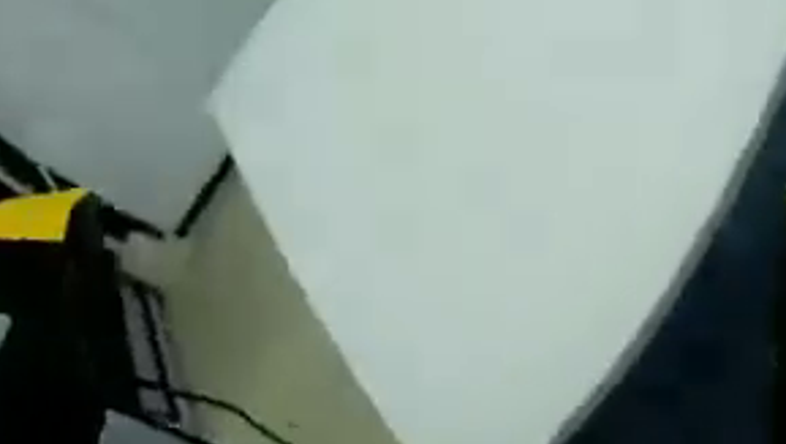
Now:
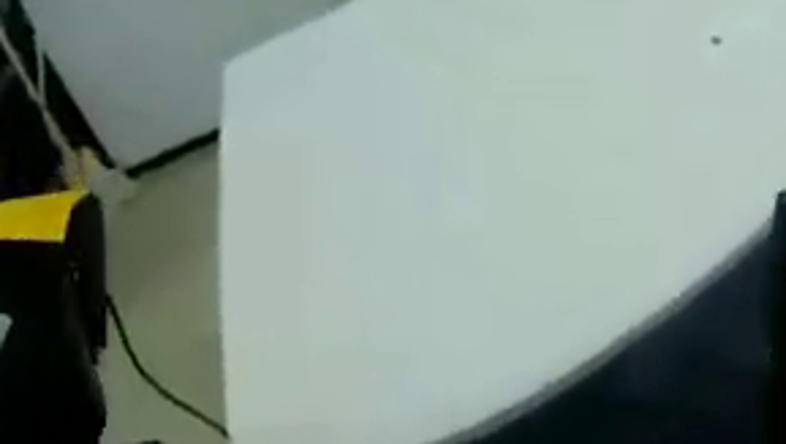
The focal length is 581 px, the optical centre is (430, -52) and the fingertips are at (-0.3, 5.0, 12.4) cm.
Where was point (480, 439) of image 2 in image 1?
[639, 357]
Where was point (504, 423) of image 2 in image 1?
[653, 331]
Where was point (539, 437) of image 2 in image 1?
[691, 328]
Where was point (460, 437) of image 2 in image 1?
[624, 361]
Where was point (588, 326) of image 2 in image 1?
[679, 202]
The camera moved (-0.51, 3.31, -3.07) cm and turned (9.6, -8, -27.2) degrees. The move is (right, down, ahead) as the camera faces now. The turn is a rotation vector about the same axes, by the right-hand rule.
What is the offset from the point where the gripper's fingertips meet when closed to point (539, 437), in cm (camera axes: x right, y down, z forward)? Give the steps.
In image 1: (691, 328)
Lens distortion: large, but it mostly cancels out here
Without the rotation = (691, 328) rotated by (-9.6, 8, 27.2) degrees = (562, 634)
Disparity in y = 634 - 437 = 197 px
Pixels from centre = 634 - (-52) = 686 px
Depth = (focal length * move down - pixels from centre * move ahead) / disparity = (581 * 3.31 - 686 * (-3.07)) / 197 = (1923.11 - (-2106.02)) / 197 = 4029.13 / 197 = 20.5 cm
Right of the camera: about 5.4 cm
Down from the camera: about 24.0 cm
Offset = (right, down, depth) - fingertips = (5.4, 24.0, 20.5) - (-0.3, 5.0, 12.4) = (5.7, 19.0, 8.1) cm
Would closing now pinch that exact spot? no
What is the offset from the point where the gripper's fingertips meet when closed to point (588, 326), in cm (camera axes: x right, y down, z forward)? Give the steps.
In image 1: (679, 202)
Lens distortion: too large to triangulate
Estimated depth: about 27.0 cm
Right of the camera: about 9.0 cm
Down from the camera: about 21.5 cm
Offset = (right, down, depth) - fingertips = (9.0, 21.5, 27.0) - (-0.3, 5.0, 12.4) = (9.3, 16.5, 14.6) cm
Would closing now pinch that exact spot? no
